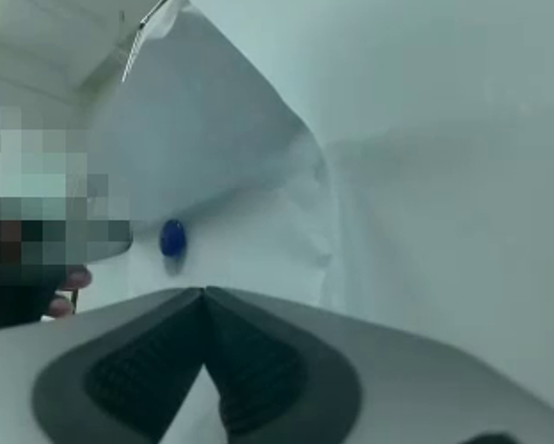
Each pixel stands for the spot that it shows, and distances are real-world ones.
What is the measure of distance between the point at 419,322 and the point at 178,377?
0.311 feet

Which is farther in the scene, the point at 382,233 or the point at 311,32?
the point at 311,32

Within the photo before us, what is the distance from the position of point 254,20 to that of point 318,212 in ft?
0.585

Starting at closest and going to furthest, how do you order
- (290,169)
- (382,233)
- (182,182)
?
(382,233), (290,169), (182,182)

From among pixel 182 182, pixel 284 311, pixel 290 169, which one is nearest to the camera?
pixel 284 311

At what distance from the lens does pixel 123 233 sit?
14.5 cm

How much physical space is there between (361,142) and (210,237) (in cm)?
11.4

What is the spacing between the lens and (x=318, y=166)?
0.145 m

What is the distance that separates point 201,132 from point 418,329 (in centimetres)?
17.2

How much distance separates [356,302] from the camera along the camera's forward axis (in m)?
0.125

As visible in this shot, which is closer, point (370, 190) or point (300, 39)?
point (370, 190)

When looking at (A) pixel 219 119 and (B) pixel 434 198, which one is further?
(A) pixel 219 119

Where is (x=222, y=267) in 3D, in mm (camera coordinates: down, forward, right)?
(30, 174, -34)

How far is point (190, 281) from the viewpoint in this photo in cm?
18.8

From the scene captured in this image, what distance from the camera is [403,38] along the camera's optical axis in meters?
0.121

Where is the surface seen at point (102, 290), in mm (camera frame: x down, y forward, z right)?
(89, 271, -194)

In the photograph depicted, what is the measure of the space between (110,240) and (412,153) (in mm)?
162

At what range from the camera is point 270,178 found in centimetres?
16.2

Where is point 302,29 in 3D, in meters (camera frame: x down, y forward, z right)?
(-0.132, 0.160, 0.025)

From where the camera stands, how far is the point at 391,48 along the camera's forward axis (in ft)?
0.410

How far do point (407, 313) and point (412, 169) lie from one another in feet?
0.197

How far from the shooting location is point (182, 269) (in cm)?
19.6

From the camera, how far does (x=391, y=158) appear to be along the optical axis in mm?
123
